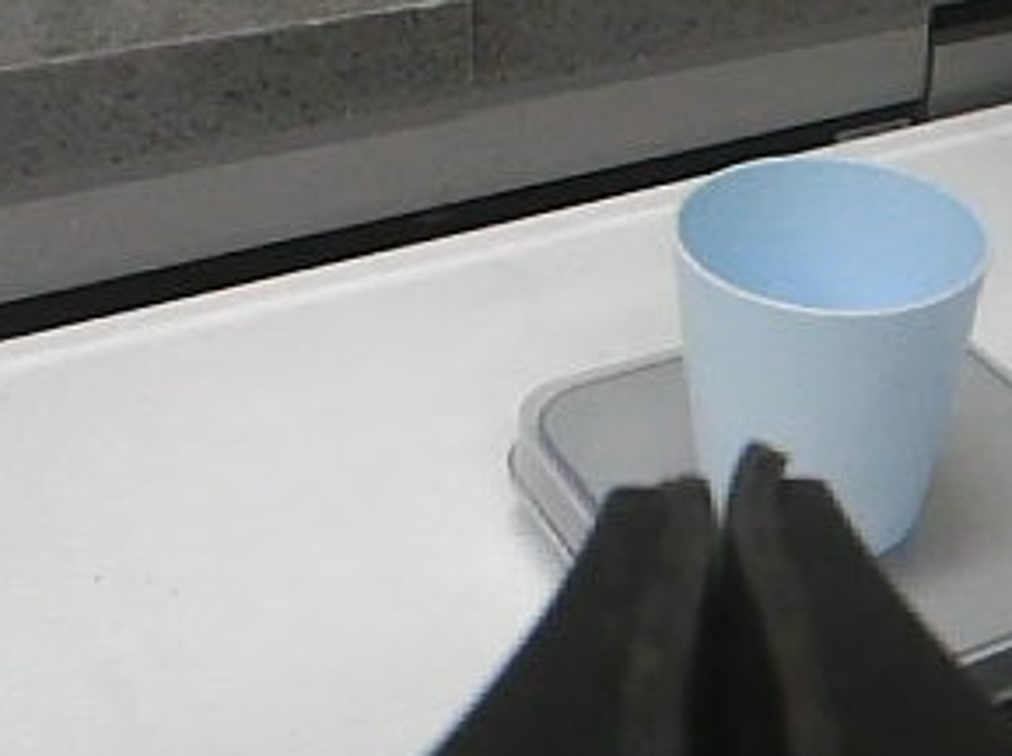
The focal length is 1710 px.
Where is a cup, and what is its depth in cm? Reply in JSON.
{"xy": [831, 274], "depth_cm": 44.9}
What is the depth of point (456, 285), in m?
0.61
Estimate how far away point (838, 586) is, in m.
0.10
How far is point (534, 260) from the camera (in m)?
0.63
